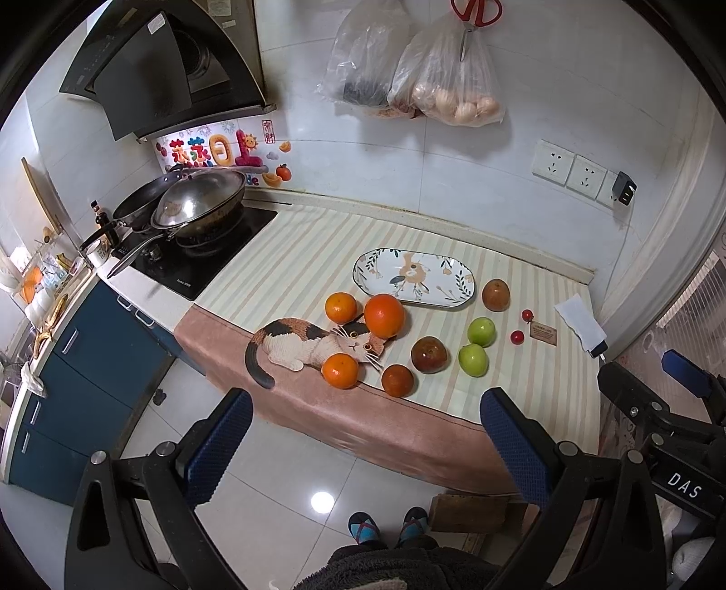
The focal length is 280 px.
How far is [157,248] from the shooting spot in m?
0.719

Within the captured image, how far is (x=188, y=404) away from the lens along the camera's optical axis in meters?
1.210

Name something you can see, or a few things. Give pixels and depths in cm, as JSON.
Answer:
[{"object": "dark orange fruit", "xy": [397, 380], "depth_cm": 44.6}, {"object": "small card", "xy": [543, 332], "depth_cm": 54.0}, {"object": "lidded wok", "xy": [195, 204], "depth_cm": 61.0}, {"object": "empty oval floral plate", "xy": [414, 278], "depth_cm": 63.8}]

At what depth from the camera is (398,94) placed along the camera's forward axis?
1.326ft

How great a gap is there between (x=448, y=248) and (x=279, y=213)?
540 millimetres

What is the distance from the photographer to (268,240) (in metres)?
0.756

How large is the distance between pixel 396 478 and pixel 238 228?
3.731 ft

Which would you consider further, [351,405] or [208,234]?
[208,234]

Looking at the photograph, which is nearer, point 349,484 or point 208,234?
point 208,234

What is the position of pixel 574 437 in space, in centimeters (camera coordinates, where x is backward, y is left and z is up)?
(-38.8, -41.1, -25.3)

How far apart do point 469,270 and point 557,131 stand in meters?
0.402

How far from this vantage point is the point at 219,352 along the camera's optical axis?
0.534 meters

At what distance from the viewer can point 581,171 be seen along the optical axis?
0.430 metres

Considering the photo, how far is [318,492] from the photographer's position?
0.985 meters

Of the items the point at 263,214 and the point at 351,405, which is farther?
the point at 263,214

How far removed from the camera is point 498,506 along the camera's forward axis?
28.49 inches

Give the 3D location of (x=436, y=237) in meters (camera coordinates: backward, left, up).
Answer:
(-0.744, -0.200, 0.198)

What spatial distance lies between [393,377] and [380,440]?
0.114 m
